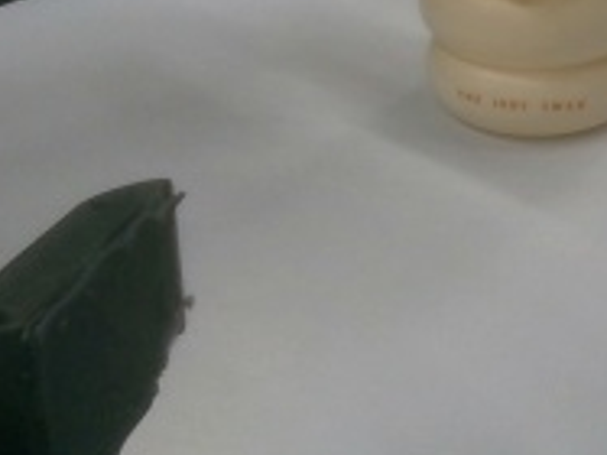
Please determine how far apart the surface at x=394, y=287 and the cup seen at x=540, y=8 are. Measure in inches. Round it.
Approximately 5 in

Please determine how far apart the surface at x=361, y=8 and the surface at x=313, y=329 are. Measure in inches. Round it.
Approximately 10 in

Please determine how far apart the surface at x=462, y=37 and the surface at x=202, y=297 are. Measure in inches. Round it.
Approximately 6 in

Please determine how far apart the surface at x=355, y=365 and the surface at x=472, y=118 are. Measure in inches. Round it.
Approximately 5 in

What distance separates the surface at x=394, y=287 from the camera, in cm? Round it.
Approximately 24 cm

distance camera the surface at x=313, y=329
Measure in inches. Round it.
Approximately 9 in

